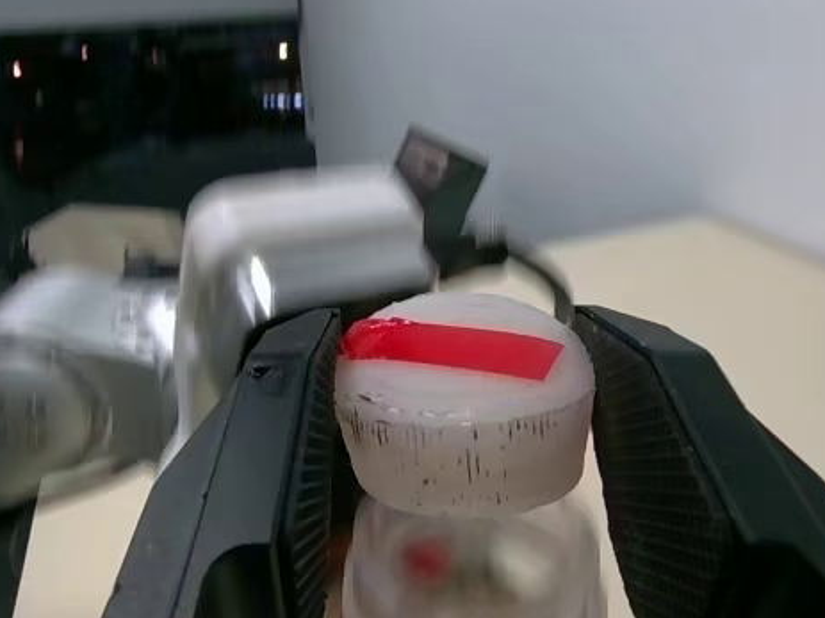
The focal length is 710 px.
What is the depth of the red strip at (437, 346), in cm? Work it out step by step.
Physical size ≈ 2.8 cm
Edge pixels: (346, 336), (555, 359)
Apparent size = sqrt((555 - 346)^2 + (359 - 336)^2) = 210 px
Distance = focal length * physical size / apparent size = 710 * 2.8 / 210 = 9.5 cm
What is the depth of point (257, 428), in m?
0.070
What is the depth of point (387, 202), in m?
0.141
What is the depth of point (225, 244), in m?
0.130
